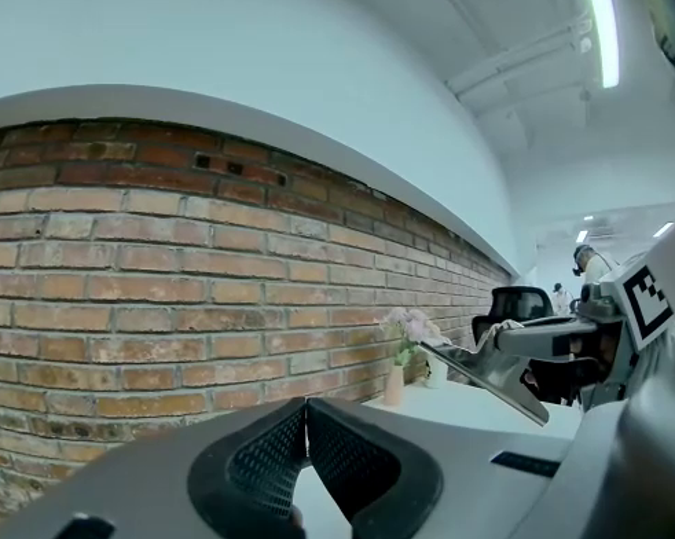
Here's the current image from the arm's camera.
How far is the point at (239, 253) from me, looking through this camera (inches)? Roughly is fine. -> 16
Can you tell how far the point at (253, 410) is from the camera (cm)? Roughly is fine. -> 7
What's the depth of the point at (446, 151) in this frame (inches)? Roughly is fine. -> 32
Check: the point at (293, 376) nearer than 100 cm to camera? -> yes
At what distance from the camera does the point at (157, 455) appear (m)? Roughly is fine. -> 0.03
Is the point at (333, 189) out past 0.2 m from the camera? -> yes
